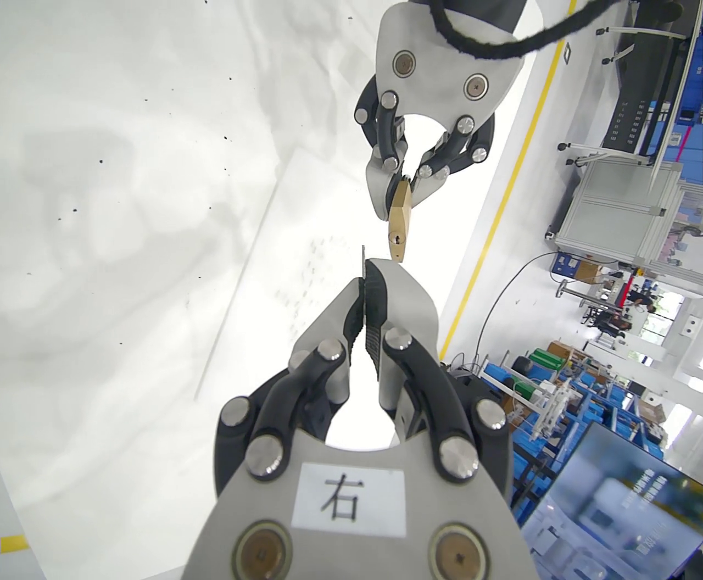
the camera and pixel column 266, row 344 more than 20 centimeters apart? Yes.
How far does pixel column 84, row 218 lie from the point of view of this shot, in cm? Roughly 18 centimeters.
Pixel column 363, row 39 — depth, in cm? Roughly 25 centimeters.
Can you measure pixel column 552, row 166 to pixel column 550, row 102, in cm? It's about 55 centimeters.
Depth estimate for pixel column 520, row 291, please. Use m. About 2.72 meters.
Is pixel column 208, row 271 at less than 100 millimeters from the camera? No.
